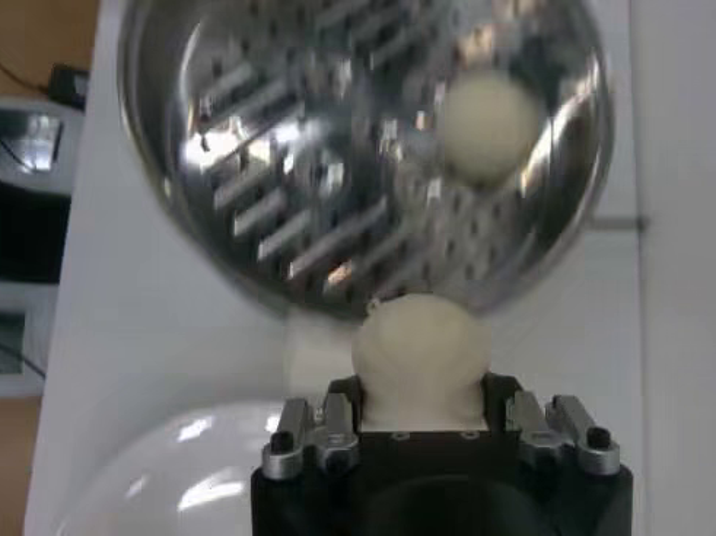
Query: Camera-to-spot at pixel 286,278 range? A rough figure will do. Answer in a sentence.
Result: I'd say 33 centimetres.
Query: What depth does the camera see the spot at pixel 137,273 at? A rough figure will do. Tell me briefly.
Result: Roughly 47 centimetres.
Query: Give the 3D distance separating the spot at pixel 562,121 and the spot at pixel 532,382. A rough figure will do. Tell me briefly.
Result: 27 centimetres
